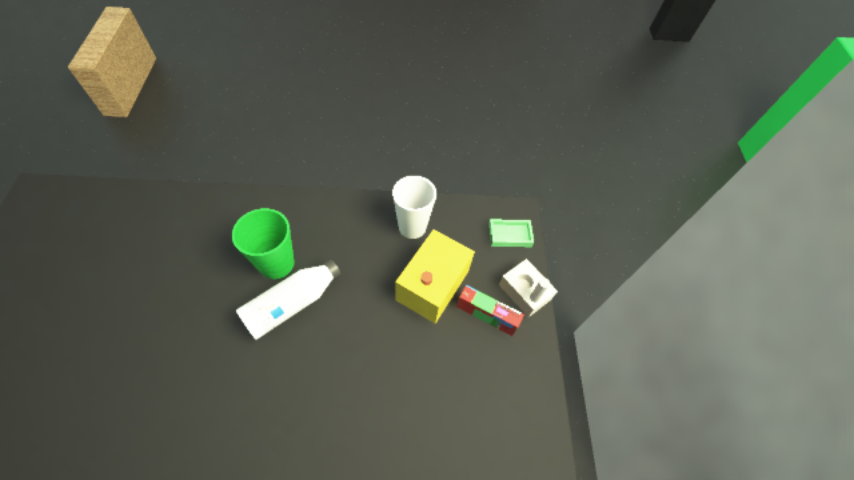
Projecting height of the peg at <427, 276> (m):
0.012 m
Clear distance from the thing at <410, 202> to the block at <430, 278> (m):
0.024 m
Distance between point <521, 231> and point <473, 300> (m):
0.178 m
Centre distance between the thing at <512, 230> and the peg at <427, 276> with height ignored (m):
0.190 m
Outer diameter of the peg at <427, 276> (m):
0.017 m
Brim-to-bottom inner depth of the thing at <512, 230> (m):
0.010 m
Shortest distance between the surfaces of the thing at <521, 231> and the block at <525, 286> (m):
0.040 m
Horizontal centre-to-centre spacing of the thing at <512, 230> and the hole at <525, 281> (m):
0.102 m
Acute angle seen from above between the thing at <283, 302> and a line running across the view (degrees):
40 degrees
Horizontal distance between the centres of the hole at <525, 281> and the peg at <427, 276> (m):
0.155 m
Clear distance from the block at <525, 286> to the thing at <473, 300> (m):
0.020 m
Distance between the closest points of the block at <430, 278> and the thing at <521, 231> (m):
0.064 m
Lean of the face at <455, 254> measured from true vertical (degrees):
90 degrees
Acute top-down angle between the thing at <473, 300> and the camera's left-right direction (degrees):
29 degrees
